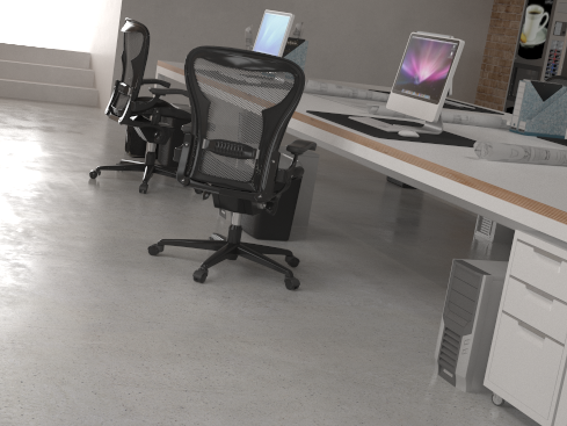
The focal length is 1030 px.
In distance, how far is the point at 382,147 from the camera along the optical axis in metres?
4.60

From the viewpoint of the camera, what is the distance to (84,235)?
5.30 meters

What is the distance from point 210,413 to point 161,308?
3.51 ft

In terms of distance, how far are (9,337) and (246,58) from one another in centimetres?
174

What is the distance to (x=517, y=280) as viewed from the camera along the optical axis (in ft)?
12.1

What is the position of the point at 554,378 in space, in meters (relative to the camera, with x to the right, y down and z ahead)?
(0.89, 0.55, 3.48)

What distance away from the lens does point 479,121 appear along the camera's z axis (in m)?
6.16

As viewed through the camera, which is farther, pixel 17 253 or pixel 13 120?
pixel 13 120

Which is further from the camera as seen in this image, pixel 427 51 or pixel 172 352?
pixel 427 51

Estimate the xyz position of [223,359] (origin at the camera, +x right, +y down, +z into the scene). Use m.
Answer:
(-0.23, 0.54, 3.81)

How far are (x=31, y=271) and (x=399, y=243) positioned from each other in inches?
102

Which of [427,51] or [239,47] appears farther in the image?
[239,47]

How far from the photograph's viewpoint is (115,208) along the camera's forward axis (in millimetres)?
6047

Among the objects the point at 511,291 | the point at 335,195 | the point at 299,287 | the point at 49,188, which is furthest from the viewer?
the point at 335,195

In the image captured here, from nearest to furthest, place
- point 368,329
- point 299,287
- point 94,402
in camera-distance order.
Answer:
point 94,402 → point 368,329 → point 299,287

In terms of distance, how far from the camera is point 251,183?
187 inches

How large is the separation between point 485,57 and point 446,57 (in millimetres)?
6989

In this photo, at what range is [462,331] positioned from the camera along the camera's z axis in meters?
3.89

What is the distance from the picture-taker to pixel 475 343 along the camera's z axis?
3.86m

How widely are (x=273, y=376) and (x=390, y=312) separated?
3.94 feet

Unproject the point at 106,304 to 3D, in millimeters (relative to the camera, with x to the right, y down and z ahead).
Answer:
(-736, 380, 4212)

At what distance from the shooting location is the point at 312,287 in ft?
16.4

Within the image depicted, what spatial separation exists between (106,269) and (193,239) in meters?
0.55
